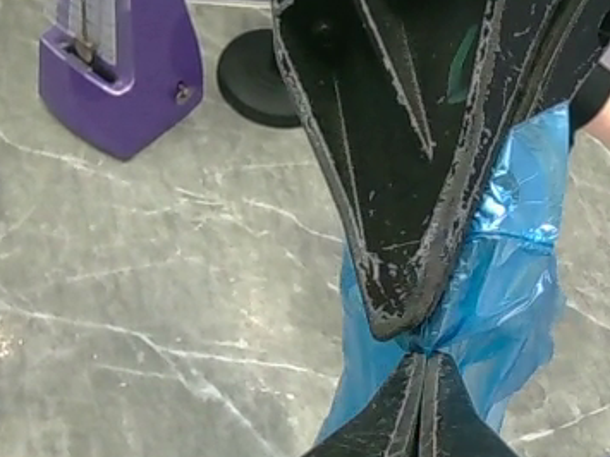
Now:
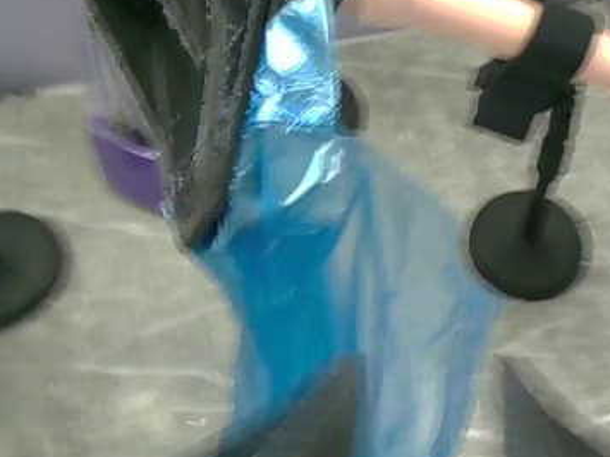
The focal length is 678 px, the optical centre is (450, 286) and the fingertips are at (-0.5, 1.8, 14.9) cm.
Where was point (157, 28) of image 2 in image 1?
[338, 72]
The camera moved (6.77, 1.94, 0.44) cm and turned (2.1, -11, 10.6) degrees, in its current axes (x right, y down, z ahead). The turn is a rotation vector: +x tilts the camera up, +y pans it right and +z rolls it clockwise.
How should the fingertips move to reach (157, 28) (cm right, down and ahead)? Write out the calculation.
In image 1: (338, 72)
Lens distortion: small
Without the rotation = (338, 72) rotated by (-2.1, 11, -10.6) degrees = (435, 114)
Shift in x = 435 − 157 = 278 px
Pixels from centre = 435 − 450 = -15 px
Depth = (focal length × move right − pixels from centre × move ahead) ÷ shift = (678 × 6.77 − (-15) × 0.44) ÷ 278 = (4590.06 − (-6.6)) ÷ 278 = 4596.66 ÷ 278 = 16.5 cm
Right of the camera = (x − centre x) × depth ÷ focal length = (157 − 450) × 16.5 ÷ 678 = -7.1 cm
Down from the camera = (y − centre y) × depth ÷ focal length = (28 − 286) × 16.5 ÷ 678 = -6.3 cm
Offset = (right, down, depth) − fingertips = (-7.1, -6.3, 16.5) − (-0.5, 1.8, 14.9) = (-6.6, -8.1, 1.6) cm
Would closing now pinch that exact spot? no
